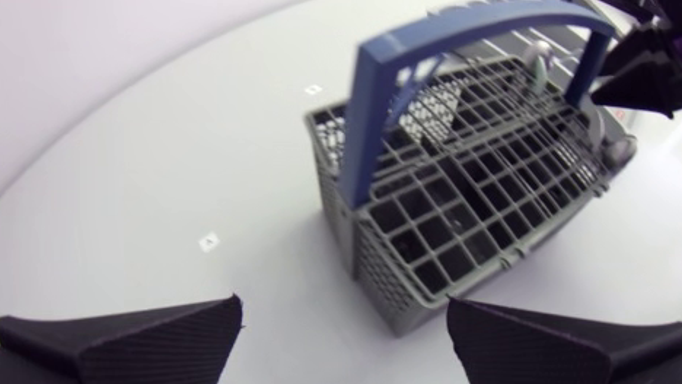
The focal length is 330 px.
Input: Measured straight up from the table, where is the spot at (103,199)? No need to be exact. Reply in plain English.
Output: Its height is 0 cm.
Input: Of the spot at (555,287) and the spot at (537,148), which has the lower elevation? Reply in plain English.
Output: The spot at (555,287) is lower.
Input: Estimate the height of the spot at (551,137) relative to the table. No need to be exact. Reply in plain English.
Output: It's 12 cm up.
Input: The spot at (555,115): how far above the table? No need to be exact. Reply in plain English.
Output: Its height is 12 cm.
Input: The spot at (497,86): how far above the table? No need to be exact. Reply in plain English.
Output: Its height is 12 cm.
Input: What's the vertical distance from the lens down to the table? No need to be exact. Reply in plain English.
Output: It's 27 cm up.
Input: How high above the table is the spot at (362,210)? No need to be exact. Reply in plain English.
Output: It's 11 cm up.
